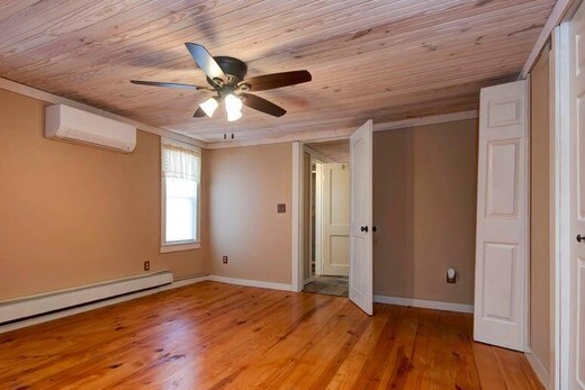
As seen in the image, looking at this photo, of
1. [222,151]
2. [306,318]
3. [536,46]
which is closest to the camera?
[536,46]

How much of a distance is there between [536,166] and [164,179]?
150 inches

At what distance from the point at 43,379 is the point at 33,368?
22 centimetres

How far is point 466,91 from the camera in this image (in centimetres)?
317

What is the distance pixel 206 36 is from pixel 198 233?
329cm

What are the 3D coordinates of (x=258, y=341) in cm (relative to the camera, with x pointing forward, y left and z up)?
(263, 28, -119)

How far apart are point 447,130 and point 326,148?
6.28 feet

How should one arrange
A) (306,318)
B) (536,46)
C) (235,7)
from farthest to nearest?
(306,318), (536,46), (235,7)

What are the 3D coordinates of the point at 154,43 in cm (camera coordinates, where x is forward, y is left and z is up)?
(214, 90, 98)

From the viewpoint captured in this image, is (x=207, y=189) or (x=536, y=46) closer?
(x=536, y=46)

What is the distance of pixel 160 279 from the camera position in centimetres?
401

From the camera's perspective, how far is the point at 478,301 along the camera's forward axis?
2824 mm

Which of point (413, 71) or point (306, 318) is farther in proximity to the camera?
point (306, 318)

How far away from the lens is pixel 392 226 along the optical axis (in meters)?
4.03

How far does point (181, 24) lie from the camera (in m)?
1.94

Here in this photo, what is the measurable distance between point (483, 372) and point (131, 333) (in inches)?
105

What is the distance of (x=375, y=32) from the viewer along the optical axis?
2.13 m

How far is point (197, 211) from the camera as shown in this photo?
4863mm

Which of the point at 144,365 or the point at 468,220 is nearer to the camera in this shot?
the point at 144,365

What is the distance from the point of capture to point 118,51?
2.25 m

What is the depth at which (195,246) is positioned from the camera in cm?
474

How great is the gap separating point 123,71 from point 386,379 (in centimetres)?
290

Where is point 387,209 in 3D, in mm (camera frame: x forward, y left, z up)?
(4061, -1112, -182)
